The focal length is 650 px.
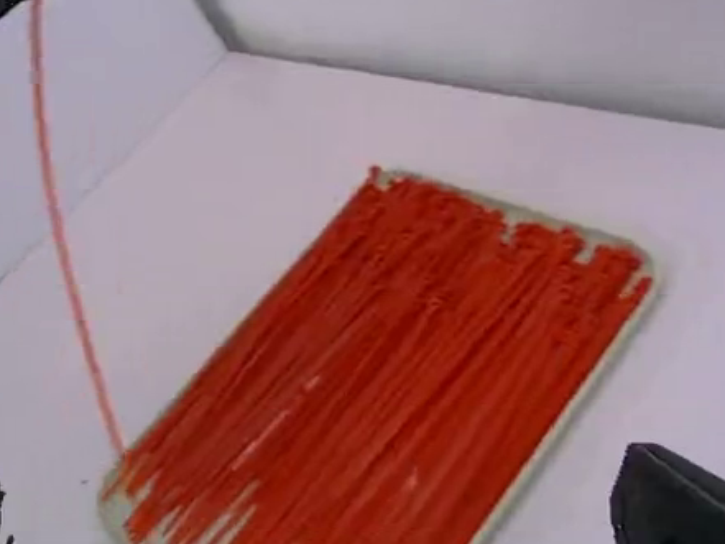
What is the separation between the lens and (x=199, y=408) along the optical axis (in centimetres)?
50.6

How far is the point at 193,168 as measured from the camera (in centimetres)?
74.4

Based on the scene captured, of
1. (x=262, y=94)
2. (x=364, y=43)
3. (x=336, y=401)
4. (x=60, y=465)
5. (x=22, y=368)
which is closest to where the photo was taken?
(x=336, y=401)

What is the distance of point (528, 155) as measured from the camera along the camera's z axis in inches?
21.31

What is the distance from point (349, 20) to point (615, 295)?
43.5 cm

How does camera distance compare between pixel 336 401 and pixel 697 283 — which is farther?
pixel 336 401

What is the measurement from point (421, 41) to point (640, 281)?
1.141 feet

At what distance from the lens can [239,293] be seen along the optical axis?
57.6cm

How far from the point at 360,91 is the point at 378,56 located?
0.049 meters

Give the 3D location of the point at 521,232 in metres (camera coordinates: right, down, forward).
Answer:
(0.115, -0.029, 0.481)

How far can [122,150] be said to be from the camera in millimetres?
827

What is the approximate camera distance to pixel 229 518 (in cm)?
43.9

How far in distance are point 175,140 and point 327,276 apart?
0.385 meters

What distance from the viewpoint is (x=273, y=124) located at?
2.400ft

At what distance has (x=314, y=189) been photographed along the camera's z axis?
0.626m

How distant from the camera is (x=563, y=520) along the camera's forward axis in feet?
1.191

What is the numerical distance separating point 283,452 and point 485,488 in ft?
0.474

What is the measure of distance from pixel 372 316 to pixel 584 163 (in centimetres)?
20.3

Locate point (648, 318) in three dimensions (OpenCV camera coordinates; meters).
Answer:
(0.175, 0.028, 0.415)

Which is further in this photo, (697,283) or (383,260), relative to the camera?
(383,260)

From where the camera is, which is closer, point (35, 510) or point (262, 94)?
point (35, 510)

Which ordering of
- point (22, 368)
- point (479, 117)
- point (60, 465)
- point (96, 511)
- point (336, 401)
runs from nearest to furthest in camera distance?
point (336, 401) < point (96, 511) < point (60, 465) < point (479, 117) < point (22, 368)

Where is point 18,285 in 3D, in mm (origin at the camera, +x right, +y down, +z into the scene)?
(-416, 16, 746)
